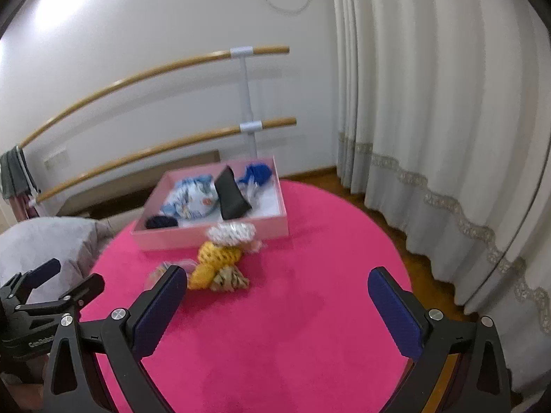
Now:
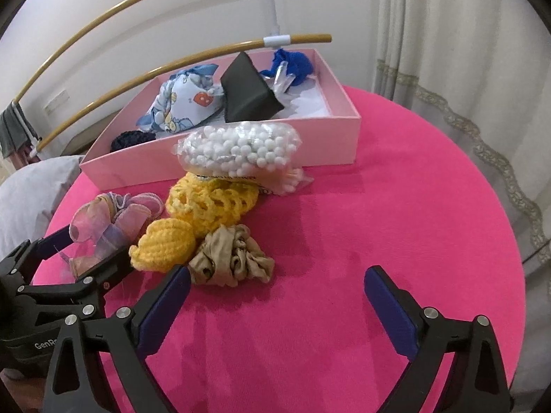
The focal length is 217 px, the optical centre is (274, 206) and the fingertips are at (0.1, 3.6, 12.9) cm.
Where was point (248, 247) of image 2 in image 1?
[238, 274]
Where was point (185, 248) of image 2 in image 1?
[211, 275]
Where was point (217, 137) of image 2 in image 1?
[223, 229]
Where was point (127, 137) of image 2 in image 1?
[159, 219]
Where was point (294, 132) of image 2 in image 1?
[254, 227]
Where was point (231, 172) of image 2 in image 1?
[230, 243]
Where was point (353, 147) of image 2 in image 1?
[286, 229]
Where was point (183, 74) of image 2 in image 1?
[193, 181]
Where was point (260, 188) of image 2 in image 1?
[241, 250]
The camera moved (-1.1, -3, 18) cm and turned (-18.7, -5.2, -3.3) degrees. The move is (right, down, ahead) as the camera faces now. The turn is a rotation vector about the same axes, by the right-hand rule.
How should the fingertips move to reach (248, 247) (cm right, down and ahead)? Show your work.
Same point in image 1: (238, 274)
Lens distortion: too large to triangulate
Estimated depth ≈ 12.6 cm
Right of the camera = (x - centre x) * depth / focal length = (248 - 274) * 12.6 / 217 = -1.5 cm
Down from the camera = (y - centre y) * depth / focal length = (247 - 206) * 12.6 / 217 = 2.4 cm
From the fingertips = (right, down, depth) - fingertips = (-1.5, 2.4, 12.6) - (0.1, 3.6, 12.9) = (-1.6, -1.2, -0.3) cm
If I closed now, would that point be between the fingertips? maybe
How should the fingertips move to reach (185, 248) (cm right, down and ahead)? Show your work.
Same point in image 1: (211, 275)
Lens distortion: too large to triangulate
Estimated depth ≈ 11.8 cm
Right of the camera ≈ -5.3 cm
Down from the camera ≈ 2.4 cm
From the fingertips = (right, down, depth) - fingertips = (-5.3, 2.4, 11.8) - (0.1, 3.6, 12.9) = (-5.4, -1.2, -1.1) cm
If I closed now, would that point be between the fingertips? no
